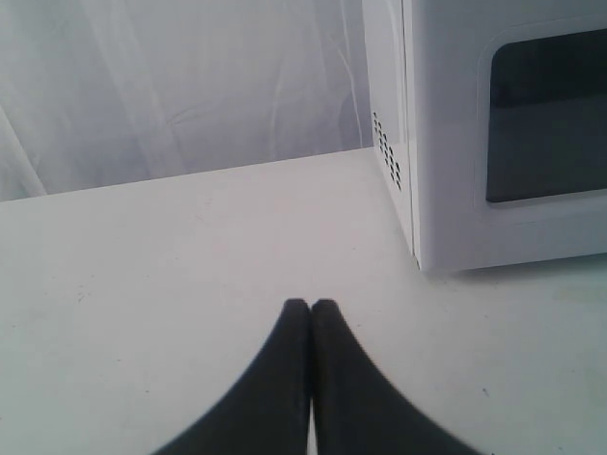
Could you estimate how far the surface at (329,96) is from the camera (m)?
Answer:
about 0.630 m
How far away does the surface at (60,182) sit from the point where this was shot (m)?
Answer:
about 0.721 m
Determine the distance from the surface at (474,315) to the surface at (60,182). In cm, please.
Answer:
about 62.6 cm
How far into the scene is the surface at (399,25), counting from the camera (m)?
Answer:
about 0.273 m
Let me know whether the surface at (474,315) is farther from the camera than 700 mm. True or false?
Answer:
false
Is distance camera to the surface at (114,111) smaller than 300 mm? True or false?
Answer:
false
